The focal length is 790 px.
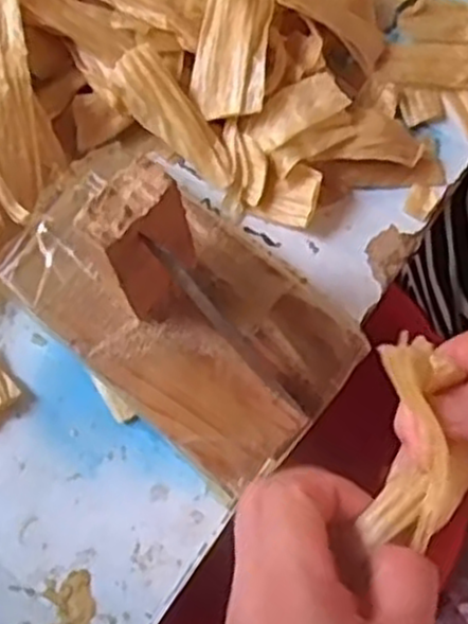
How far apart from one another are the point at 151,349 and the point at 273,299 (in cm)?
5.7

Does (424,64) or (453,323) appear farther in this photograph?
(453,323)

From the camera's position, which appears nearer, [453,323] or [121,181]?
[121,181]

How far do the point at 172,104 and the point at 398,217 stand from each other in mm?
119

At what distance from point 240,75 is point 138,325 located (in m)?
0.123

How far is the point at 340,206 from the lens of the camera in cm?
37.9

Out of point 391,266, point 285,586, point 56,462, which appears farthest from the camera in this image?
point 391,266

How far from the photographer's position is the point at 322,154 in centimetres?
36.6

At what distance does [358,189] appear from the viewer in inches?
14.98

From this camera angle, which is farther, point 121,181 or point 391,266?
point 391,266

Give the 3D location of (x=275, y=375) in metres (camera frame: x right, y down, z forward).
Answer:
(0.017, 0.027, 0.334)

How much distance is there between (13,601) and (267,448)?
123 mm

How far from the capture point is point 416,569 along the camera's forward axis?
0.915 ft

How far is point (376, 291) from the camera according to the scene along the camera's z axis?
1.206 ft

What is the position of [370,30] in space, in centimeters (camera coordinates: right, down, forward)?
(6.7, -14.0, 39.6)

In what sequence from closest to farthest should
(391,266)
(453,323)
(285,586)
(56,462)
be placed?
1. (285,586)
2. (56,462)
3. (391,266)
4. (453,323)

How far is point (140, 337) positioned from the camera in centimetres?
33.5

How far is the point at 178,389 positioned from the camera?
330mm

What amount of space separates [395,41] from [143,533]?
0.890ft

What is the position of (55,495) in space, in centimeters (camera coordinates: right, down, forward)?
(-7.7, 7.9, 33.4)

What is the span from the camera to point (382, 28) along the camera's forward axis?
1.325ft

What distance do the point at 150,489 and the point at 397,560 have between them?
10.9 centimetres

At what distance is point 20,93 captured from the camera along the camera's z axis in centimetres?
34.5
